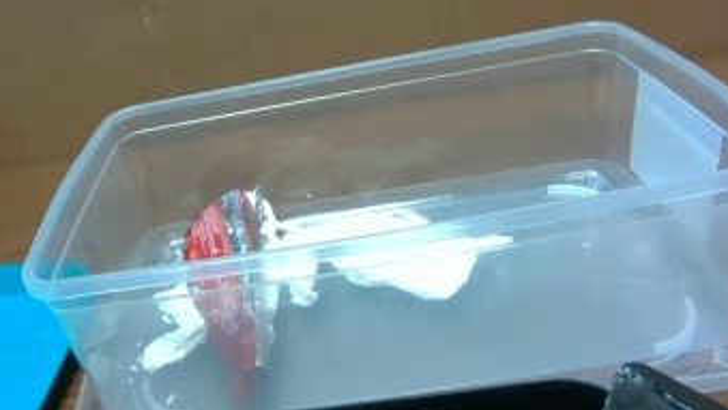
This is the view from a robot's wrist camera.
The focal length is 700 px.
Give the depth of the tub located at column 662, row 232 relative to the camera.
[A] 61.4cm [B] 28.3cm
B
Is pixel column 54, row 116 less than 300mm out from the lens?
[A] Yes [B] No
B
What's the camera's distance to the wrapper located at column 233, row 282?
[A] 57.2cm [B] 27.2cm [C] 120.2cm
B
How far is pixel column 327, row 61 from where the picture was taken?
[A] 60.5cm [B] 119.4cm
A
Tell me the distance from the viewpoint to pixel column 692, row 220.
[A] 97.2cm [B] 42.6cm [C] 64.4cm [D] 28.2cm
D
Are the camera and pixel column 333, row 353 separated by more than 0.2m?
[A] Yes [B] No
A
